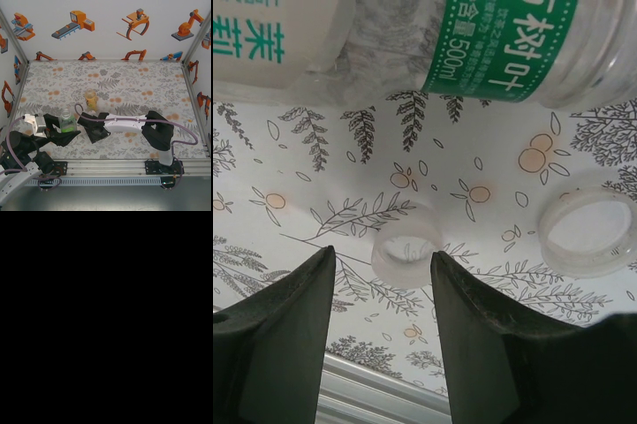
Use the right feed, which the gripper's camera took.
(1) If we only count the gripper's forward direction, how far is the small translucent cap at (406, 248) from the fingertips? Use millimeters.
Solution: 11mm from the fingertips.
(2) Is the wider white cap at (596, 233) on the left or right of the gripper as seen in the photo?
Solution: I'm going with right.
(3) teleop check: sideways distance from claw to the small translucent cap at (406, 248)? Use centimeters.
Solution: Should be 1.2cm to the right.
